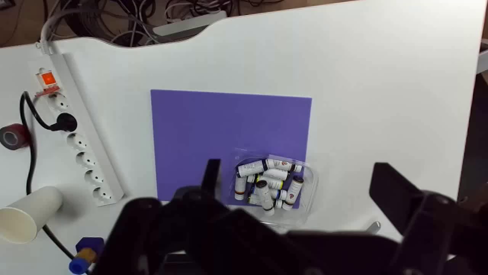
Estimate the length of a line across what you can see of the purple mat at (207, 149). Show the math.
True size ≈ 32.9 cm
Opposite edges: (154, 146), (306, 155)
Apparent size = √((306 − 154)² + (155 − 146)²) = 152 px
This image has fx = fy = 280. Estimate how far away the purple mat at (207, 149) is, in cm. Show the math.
Depth = focal length × true size / apparent size = 280 × 32.9 / 152 = 60.6 cm
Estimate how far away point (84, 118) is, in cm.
56.9
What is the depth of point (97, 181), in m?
0.607
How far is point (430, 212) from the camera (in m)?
0.102
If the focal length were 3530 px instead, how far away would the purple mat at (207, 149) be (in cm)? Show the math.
Depth = focal length × true size / apparent size = 3530 × 32.9 / 152 = 764.1 cm
